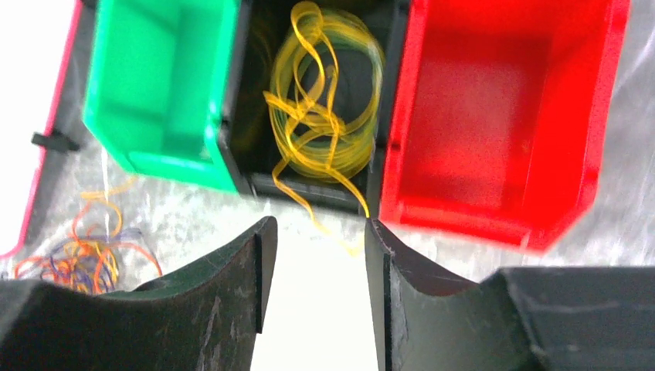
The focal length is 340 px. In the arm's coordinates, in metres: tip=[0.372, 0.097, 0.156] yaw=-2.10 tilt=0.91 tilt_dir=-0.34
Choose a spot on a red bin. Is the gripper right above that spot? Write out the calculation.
Red bin: at (510, 61)
Where the gripper would land: (367, 208)
Error right in the picture ≈ 0.117 m
Error up in the picture ≈ 0.121 m
Picture right, in the arm's axes = (cos(yaw), sin(yaw)) = (cos(-2.10), sin(-2.10)) = (-0.505, -0.863)
Picture up, in the arm's axes = (-sin(yaw), cos(yaw)) = (0.863, -0.505)
Move = error right * picture right + error up * picture up = 0.117 * (-0.505, -0.863) + 0.121 * (0.863, -0.505) = (0.045, -0.162) m
Target = tip + move = (0.372, 0.097) + (0.045, -0.162) = (0.417, -0.065) m
Distance to move = sqrt(0.045^2 + (-0.162)^2) = 0.168 m
Lined up (within 0.02 m)? 0.168 >= 0.02, so no
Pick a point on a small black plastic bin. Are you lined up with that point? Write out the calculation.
Small black plastic bin: at (246, 141)
Where the gripper would land: (367, 208)
Error right in the picture ≈ -0.087 m
Error up in the picture ≈ 0.055 m
Picture right, in the arm's axes = (cos(yaw), sin(yaw)) = (cos(-2.10), sin(-2.10)) = (-0.505, -0.863)
Picture up, in the arm's axes = (-sin(yaw), cos(yaw)) = (0.863, -0.505)
Move = error right * picture right + error up * picture up = -0.087 * (-0.505, -0.863) + 0.055 * (0.863, -0.505) = (0.091, 0.047) m
Target = tip + move = (0.372, 0.097) + (0.091, 0.047) = (0.463, 0.144) m
Distance to move = sqrt(0.091^2 + 0.047^2) = 0.102 m
Lined up (within 0.02 m)? 0.102 >= 0.02, so no
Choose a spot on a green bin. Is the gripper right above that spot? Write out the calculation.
Green bin: at (164, 39)
Where the gripper would land: (367, 208)
Error right in the picture ≈ -0.191 m
Error up in the picture ≈ 0.160 m
Picture right, in the arm's axes = (cos(yaw), sin(yaw)) = (cos(-2.10), sin(-2.10)) = (-0.505, -0.863)
Picture up, in the arm's axes = (-sin(yaw), cos(yaw)) = (0.863, -0.505)
Move = error right * picture right + error up * picture up = -0.191 * (-0.505, -0.863) + 0.160 * (0.863, -0.505) = (0.235, 0.084) m
Target = tip + move = (0.372, 0.097) + (0.235, 0.084) = (0.607, 0.181) m
Distance to move = sqrt(0.235^2 + 0.084^2) = 0.250 m
Lined up (within 0.02 m)? 0.250 >= 0.02, so no
